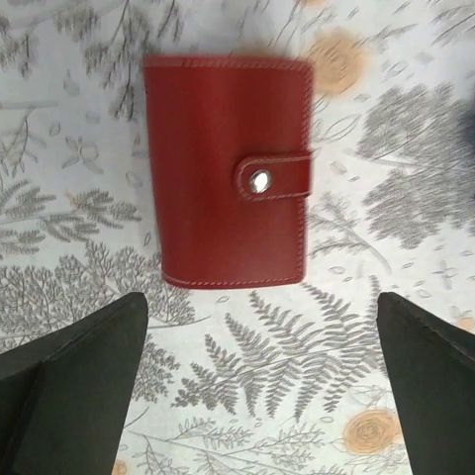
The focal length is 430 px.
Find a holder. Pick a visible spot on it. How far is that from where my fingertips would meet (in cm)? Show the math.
Where the fingertips would meet: pixel (263, 295), depth: about 14.9 cm
Holder: pixel (230, 173), depth: about 19.2 cm
Forward = object depth - fingertip depth = 19.2 - 14.9 = 4.3 cm
Right of the fingertips: about -1.6 cm
Down from the fingertips: about -5.0 cm
Straight-line distance = sqrt(forward^2 + right^2 + down^2) = sqrt(4.3^2 + (-1.6)^2 + (-5.0)^2) = 6.8 cm
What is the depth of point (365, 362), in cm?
27.4
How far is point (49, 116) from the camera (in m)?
0.20
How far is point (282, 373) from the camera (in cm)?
26.6
